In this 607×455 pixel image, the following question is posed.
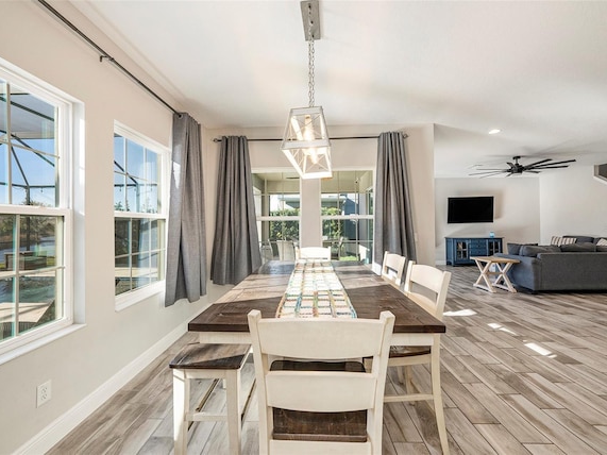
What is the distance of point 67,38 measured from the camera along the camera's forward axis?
69.8 inches

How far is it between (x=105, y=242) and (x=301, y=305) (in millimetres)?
1524

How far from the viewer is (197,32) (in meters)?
2.07

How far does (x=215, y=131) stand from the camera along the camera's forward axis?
4.08 metres

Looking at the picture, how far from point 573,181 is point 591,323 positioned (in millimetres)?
5665

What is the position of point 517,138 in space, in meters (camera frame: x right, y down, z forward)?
(3.32, -1.38, 4.74)

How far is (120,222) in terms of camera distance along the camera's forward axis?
2.44 m

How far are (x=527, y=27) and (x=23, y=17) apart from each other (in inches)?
117

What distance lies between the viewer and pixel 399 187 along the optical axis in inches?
153

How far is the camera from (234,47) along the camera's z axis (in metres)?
2.24

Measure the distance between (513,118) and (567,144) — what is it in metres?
2.14

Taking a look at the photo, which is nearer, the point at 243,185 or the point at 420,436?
the point at 420,436

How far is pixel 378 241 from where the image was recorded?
12.8 ft

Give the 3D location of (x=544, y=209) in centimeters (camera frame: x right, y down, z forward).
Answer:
(661, -48, 836)

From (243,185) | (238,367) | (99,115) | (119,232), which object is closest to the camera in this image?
(238,367)

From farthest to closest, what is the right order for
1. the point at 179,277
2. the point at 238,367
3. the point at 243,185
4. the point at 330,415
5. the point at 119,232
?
the point at 243,185
the point at 179,277
the point at 119,232
the point at 238,367
the point at 330,415

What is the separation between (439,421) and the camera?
4.99 feet

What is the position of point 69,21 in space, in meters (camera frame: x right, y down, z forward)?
(-1.35, -1.19, 1.75)

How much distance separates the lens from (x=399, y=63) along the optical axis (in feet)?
8.20

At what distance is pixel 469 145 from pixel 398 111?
2.26 m

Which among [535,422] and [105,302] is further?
[105,302]

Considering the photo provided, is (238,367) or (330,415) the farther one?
(238,367)

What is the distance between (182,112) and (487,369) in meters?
3.71
